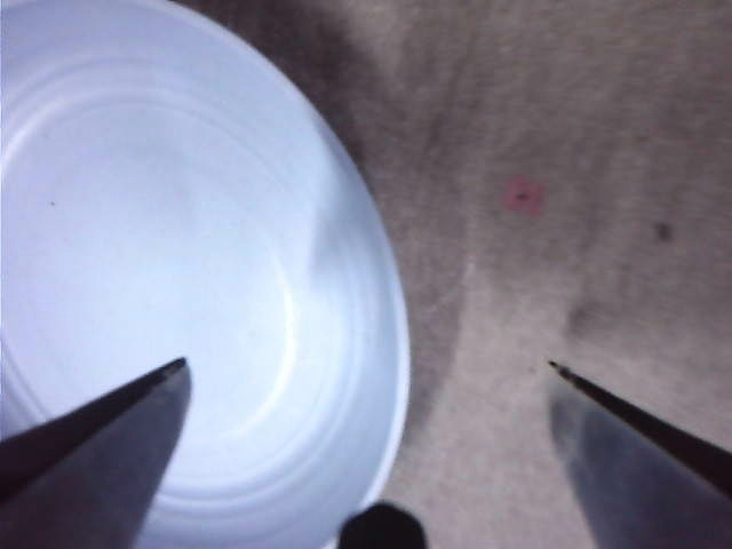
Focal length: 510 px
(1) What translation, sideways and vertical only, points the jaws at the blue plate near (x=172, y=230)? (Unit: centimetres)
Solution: 7.2 cm to the left and 2.0 cm up.
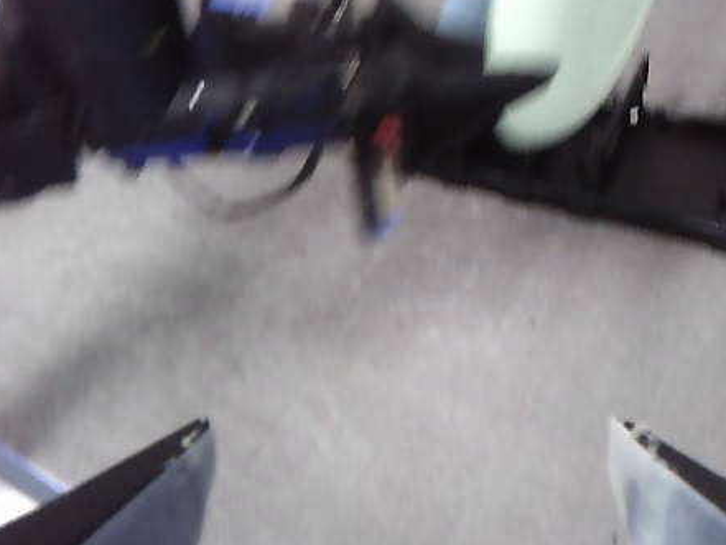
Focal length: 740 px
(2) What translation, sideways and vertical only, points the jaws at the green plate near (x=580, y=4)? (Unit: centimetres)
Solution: 7.7 cm to the right and 7.4 cm up.
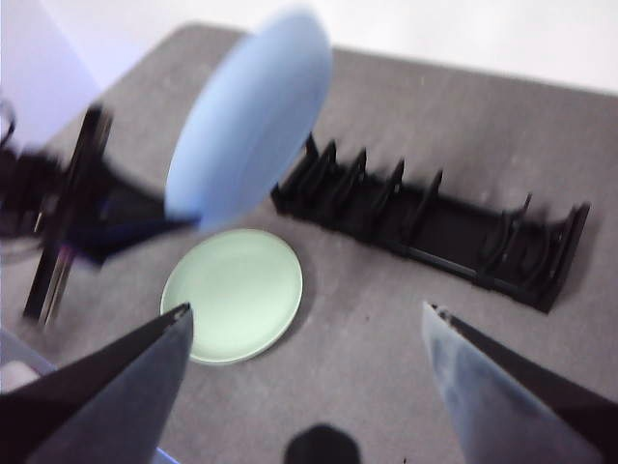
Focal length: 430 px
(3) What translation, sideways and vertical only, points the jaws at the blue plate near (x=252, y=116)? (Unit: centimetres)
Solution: 5.0 cm to the left and 3.2 cm up.
